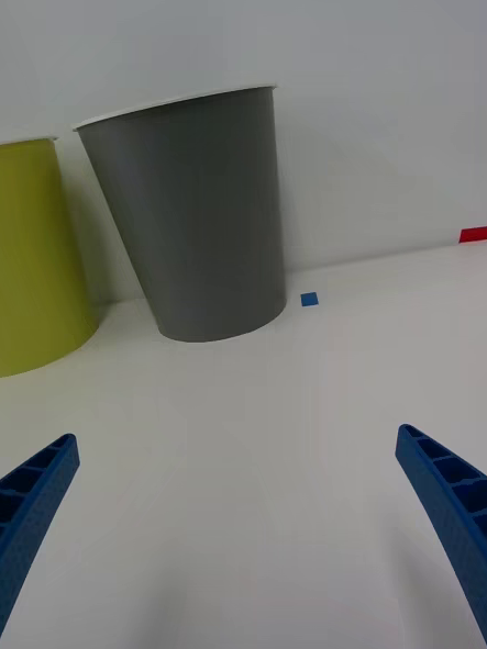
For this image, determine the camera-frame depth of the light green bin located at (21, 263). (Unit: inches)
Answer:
17.1 inches
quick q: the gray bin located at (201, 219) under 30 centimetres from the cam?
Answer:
no
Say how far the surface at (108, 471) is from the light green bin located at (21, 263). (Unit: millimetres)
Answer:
250 millimetres
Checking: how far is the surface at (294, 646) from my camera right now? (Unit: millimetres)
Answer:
183 millimetres
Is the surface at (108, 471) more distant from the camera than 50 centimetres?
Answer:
no
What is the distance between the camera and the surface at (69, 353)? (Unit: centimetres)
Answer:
49.8 centimetres
